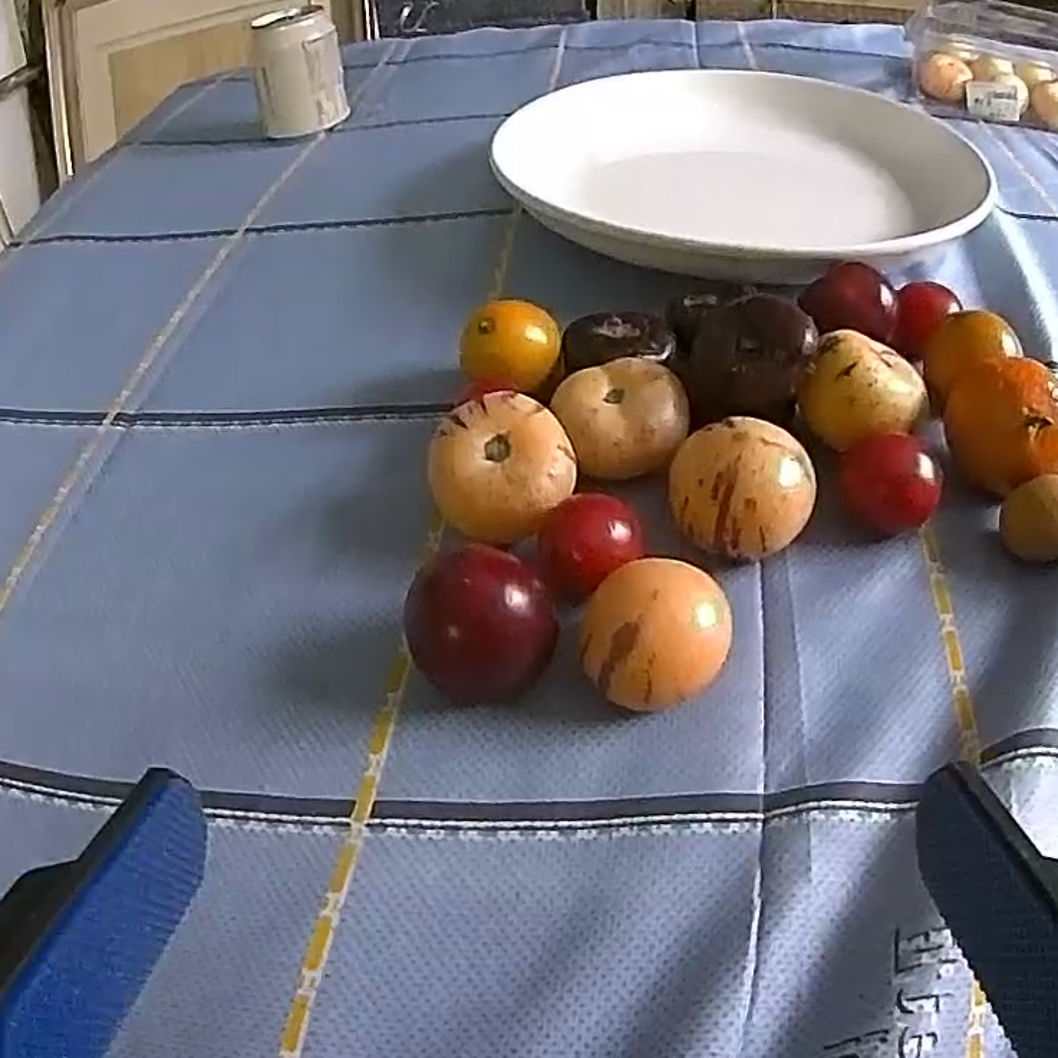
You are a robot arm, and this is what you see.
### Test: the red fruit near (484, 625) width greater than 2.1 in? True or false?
False.

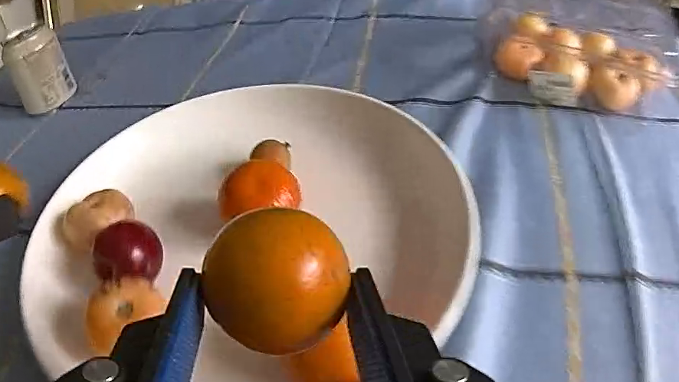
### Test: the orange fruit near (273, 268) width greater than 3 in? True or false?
False.

